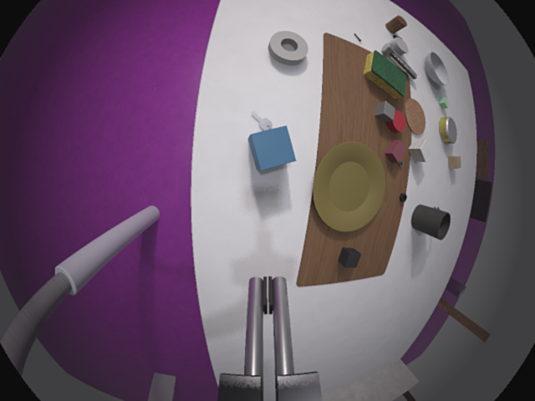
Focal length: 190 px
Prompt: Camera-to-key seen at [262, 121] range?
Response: 291mm

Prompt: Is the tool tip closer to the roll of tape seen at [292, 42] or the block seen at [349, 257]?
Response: the block

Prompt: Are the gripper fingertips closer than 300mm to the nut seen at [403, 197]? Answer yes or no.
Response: no

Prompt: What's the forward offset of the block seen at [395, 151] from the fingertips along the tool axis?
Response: 249mm

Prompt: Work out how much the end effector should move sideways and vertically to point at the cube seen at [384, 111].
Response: 236mm right / 111mm up

